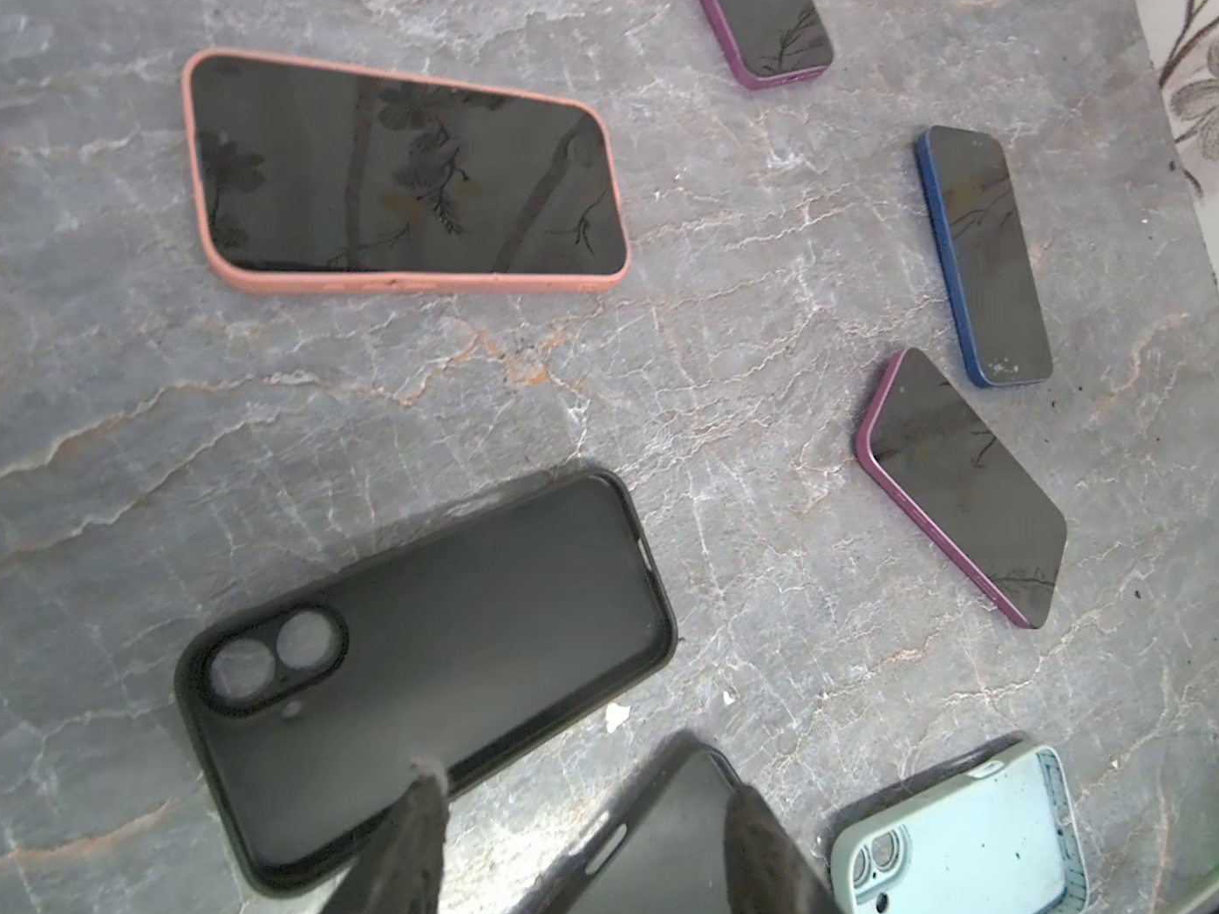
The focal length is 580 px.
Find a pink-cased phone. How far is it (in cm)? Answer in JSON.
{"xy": [248, 280], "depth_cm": 17.9}
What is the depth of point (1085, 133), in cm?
43.3
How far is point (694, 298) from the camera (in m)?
0.26
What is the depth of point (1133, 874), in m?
0.31
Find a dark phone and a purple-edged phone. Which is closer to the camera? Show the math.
Dark phone: pixel (452, 651), depth ≈ 19.2 cm
Purple-edged phone: pixel (929, 451), depth ≈ 29.1 cm
Compare the depths: 19.2 < 29.1
Closer: dark phone
